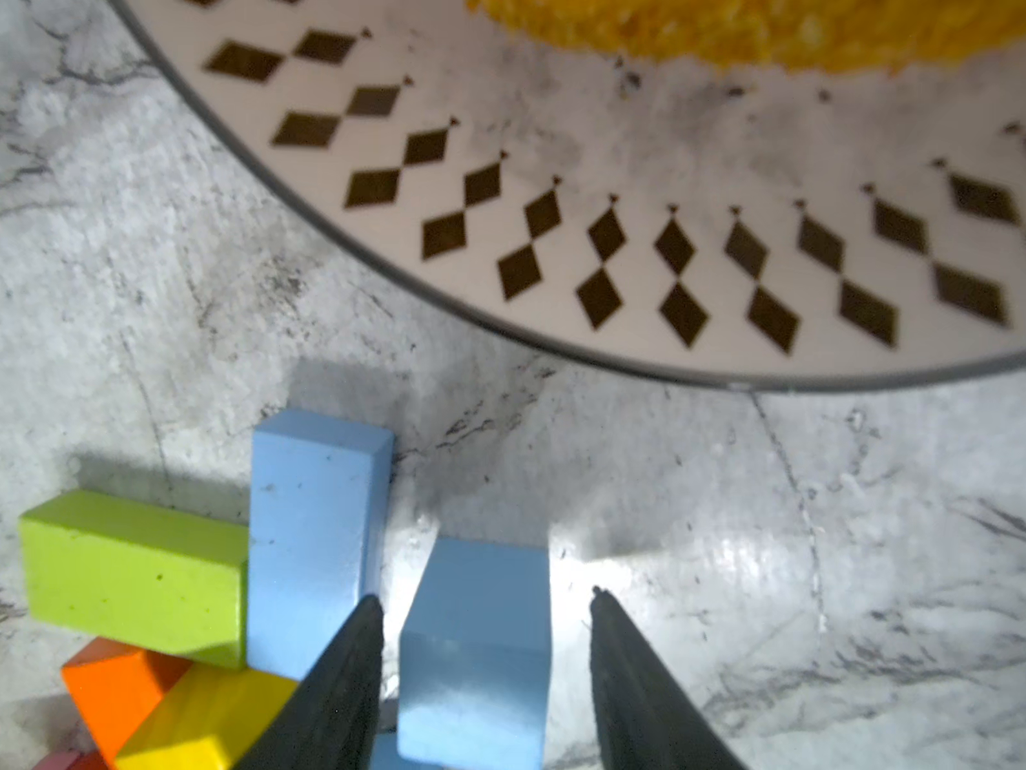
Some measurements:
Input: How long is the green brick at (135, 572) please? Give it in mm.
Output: 59
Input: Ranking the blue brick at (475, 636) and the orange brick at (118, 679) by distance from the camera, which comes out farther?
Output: orange brick
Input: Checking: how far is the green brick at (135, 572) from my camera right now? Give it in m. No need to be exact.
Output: 0.11
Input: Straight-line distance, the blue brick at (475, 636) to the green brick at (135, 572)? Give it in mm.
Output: 88
